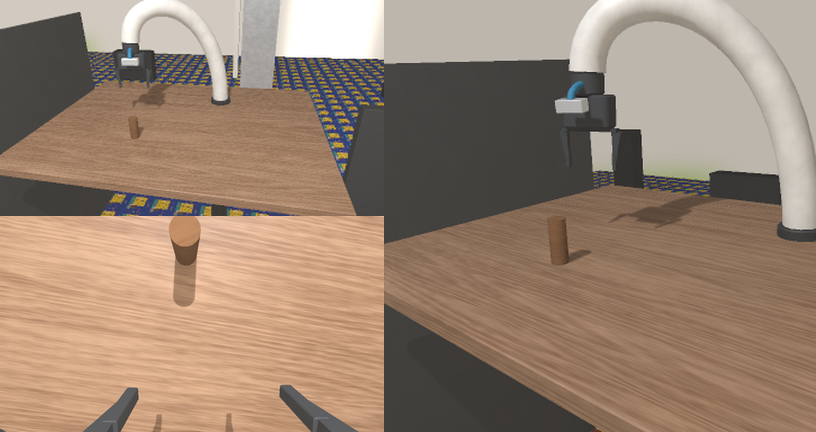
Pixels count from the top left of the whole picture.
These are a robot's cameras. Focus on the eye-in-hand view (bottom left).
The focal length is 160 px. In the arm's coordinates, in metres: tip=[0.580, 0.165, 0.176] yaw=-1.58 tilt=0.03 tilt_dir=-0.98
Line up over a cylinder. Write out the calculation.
Cylinder: pixel (185, 238)
Going straight down, the gripper lands at: (197, 343)
Gap right in the image ≈ -0.015 m
Gap up in the image ≈ 0.129 m
Image right, in the arm's axes = (cos(yaw), sin(yaw)) = (cos(-1.58), sin(-1.58)) = (-0.009, -1.000)
Image up, in the arm's axes = (-sin(yaw), cos(yaw)) = (1.000, -0.009)
Move = gap right · image right + gap up · image up = -0.015 · (-0.009, -1.000) + 0.129 · (1.000, -0.009) = (0.129, 0.014) m
New position = tip + move = (0.580, 0.165) + (0.129, 0.014) = (0.709, 0.179) m
Length of the move = √(0.129² + 0.014²) = 0.130 m
Lined up before the move (within 0.02 m)? 0.130 ≥ 0.02, so no
